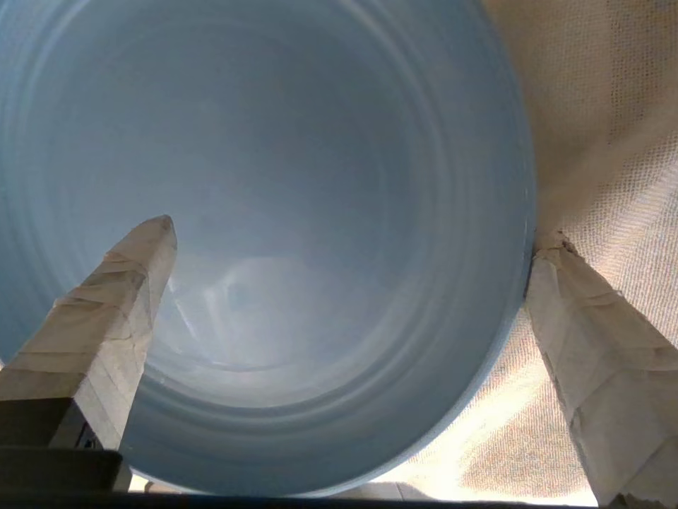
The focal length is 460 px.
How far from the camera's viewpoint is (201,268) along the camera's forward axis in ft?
0.499

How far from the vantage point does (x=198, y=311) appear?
0.507 ft

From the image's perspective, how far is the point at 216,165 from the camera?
0.143 metres

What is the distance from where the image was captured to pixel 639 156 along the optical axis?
0.107 meters

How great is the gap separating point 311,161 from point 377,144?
0.020 meters

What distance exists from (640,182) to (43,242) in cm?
18.1

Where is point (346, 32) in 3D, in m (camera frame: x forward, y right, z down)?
(0.122, 0.002, -0.060)

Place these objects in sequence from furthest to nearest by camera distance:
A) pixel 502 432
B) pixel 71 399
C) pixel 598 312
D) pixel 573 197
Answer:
pixel 502 432 > pixel 573 197 > pixel 598 312 > pixel 71 399

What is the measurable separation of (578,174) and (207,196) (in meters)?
0.106

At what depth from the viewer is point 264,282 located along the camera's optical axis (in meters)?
0.147

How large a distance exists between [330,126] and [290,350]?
7.3 cm

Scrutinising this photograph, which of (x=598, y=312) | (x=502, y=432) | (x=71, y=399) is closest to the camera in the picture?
(x=71, y=399)

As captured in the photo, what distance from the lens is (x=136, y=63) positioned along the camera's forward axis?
136 millimetres

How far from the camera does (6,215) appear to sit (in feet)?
0.493

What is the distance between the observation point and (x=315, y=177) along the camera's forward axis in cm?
13.7

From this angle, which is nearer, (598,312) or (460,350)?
(598,312)

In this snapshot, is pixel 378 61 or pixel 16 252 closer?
pixel 378 61

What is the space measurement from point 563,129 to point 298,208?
2.89 inches

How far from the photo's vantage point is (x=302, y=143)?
0.135m

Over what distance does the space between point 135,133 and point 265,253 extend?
59mm

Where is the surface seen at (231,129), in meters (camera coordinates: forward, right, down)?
(0.138, -0.033, -0.038)

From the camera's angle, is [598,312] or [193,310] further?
[193,310]

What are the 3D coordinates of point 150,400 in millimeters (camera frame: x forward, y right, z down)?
(159, -68, 53)
